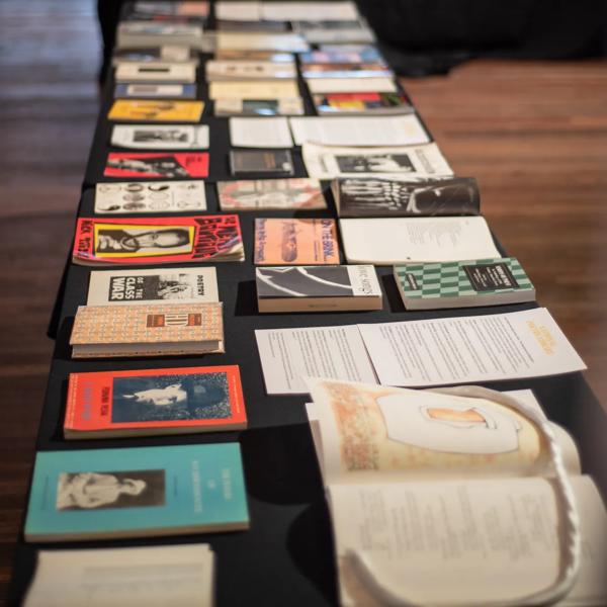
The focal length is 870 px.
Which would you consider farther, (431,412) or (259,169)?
(259,169)

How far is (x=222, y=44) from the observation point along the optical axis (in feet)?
9.46

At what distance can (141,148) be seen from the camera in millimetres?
2199

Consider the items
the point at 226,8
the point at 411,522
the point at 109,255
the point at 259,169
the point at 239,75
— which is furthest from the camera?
the point at 226,8

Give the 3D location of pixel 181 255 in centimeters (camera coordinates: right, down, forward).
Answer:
(-25, -10, 175)

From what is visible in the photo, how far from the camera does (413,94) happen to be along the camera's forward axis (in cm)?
450

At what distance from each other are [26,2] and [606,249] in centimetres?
443

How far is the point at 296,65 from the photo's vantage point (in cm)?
281

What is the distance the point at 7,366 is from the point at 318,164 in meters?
1.13

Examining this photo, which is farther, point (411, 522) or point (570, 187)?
point (570, 187)

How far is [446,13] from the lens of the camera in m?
4.84

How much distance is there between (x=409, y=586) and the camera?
3.38 feet

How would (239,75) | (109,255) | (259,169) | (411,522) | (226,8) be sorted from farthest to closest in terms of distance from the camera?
(226,8) > (239,75) > (259,169) > (109,255) > (411,522)

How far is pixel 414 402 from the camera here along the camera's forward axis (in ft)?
4.17

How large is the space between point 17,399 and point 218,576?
1532mm

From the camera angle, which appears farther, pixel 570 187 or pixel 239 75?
pixel 570 187

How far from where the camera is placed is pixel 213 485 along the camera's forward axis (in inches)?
46.4

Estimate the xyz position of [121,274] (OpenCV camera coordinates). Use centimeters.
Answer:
(-35, -6, 167)

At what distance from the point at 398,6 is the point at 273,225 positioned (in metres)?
3.36

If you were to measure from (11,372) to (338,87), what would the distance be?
1277 mm

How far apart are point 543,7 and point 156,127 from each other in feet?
11.2

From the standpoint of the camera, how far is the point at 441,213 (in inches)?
74.5

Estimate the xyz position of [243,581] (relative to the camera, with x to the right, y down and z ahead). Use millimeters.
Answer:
(-74, 340, 1059)
